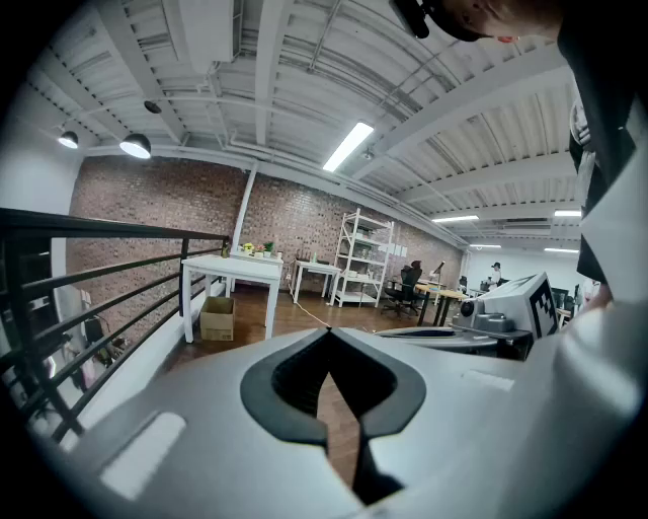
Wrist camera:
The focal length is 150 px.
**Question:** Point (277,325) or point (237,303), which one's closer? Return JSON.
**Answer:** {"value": "point (277,325)"}

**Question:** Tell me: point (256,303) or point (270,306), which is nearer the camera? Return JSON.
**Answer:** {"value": "point (270,306)"}

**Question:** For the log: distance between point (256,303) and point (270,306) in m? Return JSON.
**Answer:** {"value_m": 1.01}

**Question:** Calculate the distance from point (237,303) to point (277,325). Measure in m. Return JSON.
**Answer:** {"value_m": 0.63}

